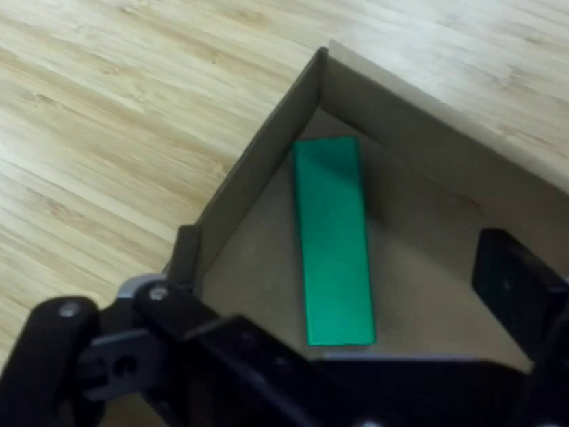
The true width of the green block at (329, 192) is 28 mm.
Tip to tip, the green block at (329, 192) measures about 90 mm.
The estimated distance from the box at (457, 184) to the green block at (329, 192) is 57 mm.
